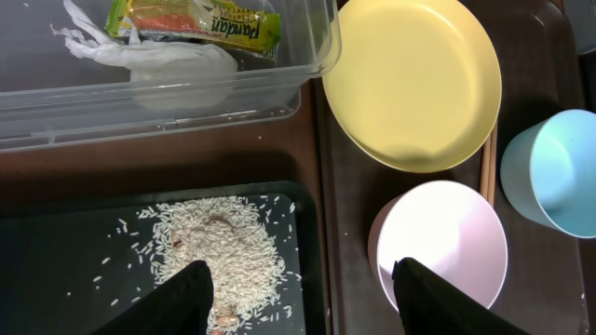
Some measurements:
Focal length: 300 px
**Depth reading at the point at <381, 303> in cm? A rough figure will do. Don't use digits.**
Twenty-eight centimetres

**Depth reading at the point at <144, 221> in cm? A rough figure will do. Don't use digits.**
Twenty-four centimetres

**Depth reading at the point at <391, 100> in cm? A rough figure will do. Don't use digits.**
Thirty centimetres

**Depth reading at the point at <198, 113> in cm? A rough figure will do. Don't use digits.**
Twenty-five centimetres

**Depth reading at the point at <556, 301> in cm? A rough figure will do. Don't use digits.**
Thirty-one centimetres

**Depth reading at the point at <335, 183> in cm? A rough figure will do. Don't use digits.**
Twenty-eight centimetres

